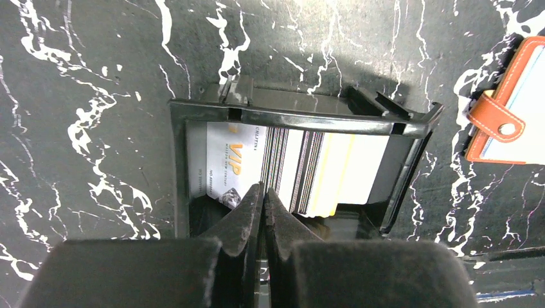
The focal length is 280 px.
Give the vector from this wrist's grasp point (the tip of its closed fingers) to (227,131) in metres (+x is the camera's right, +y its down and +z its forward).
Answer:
(-0.026, -0.036, 0.049)

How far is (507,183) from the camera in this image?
26.7 centimetres

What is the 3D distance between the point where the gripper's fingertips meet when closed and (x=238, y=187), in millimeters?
71

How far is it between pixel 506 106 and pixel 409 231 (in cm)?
14.7

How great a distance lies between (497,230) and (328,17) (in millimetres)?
291

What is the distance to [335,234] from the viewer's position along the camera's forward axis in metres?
0.230

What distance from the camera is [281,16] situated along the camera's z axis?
0.633 ft

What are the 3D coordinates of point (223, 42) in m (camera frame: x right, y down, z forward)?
(-0.032, -0.083, 0.200)

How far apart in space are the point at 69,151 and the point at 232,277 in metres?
0.254

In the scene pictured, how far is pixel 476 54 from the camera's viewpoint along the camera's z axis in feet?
0.683

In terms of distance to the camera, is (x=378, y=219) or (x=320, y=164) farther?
(x=378, y=219)

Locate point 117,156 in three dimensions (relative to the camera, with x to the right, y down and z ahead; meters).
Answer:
(-0.131, 0.000, 0.242)

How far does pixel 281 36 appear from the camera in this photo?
199 millimetres

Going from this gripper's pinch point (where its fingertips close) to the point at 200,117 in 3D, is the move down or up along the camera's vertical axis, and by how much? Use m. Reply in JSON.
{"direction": "up", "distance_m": 0.038}

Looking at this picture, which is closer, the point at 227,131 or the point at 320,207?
the point at 227,131

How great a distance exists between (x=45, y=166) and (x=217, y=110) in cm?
20.3

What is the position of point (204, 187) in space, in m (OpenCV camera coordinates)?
(-0.049, 0.023, 0.215)

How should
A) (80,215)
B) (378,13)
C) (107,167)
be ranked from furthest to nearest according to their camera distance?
(80,215), (107,167), (378,13)

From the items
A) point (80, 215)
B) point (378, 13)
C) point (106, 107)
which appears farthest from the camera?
point (80, 215)

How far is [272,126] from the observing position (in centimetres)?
14.9

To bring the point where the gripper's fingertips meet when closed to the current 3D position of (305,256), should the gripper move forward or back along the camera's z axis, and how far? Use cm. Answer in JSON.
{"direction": "back", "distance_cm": 11.5}

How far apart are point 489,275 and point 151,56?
438mm

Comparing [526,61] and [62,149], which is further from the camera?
[62,149]

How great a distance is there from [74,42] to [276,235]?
0.210 meters

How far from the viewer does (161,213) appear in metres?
0.274

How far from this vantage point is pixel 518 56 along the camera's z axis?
20.3cm

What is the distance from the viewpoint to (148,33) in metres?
0.195
